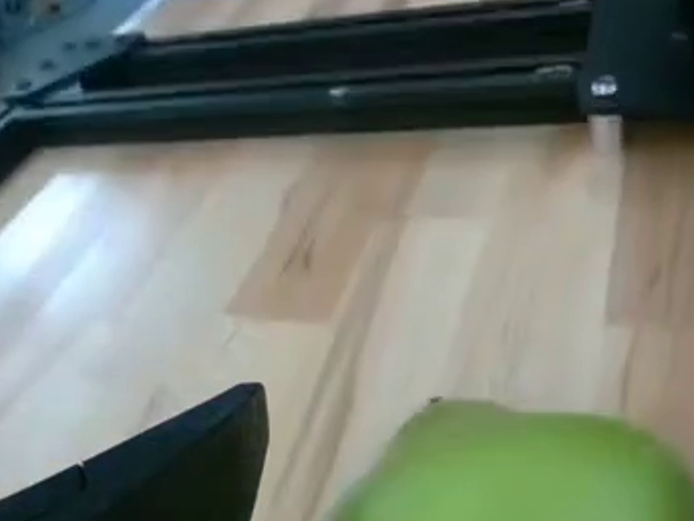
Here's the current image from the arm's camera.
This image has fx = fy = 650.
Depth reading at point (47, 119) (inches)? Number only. 14.6
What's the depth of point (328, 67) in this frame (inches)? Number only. 13.4
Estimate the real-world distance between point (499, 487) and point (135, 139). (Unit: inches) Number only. 12.2
